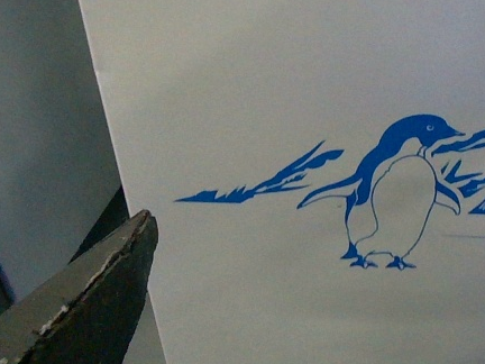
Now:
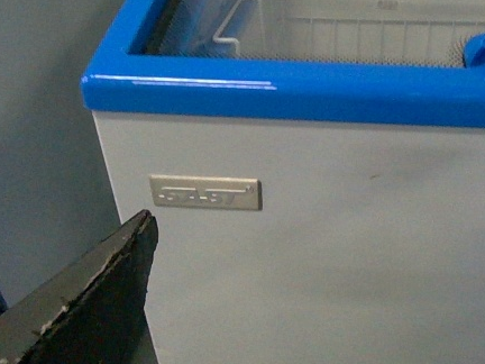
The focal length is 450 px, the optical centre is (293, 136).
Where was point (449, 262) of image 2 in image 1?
[438, 276]
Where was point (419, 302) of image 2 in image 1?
[410, 314]
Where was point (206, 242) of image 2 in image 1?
[204, 256]
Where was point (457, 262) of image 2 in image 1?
[446, 276]
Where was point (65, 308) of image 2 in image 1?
on the gripper
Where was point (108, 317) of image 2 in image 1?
on the gripper
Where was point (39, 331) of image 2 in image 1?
on the gripper
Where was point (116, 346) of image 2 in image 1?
on the gripper
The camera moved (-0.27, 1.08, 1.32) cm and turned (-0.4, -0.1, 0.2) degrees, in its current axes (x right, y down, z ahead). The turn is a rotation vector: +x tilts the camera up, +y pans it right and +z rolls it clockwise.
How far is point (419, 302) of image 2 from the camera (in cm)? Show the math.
In image 1: (410, 314)
Lens distortion: small
With the camera's turn undone = (410, 314) rotated by (0.4, 0.1, -0.2) degrees = (411, 310)
Shift in x = 411 - 419 = -8 px, too small to triangulate
Depth by eye ≈ 32.2 cm
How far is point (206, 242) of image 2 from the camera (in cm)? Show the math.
In image 1: (204, 256)
Lens distortion: small
With the camera's turn undone = (204, 256) rotated by (0.4, 0.1, -0.2) degrees = (205, 253)
Shift in y = 253 - 242 = 11 px
Pixels from centre = 253 - 136 = 117 px
Depth = (focal length · move down - pixels from centre · move ahead) / shift = (450 · 1.08 - 117 · 1.32) / 11 = (486 - 154.44) / 11 = 331.56 / 11 = 30.1 cm
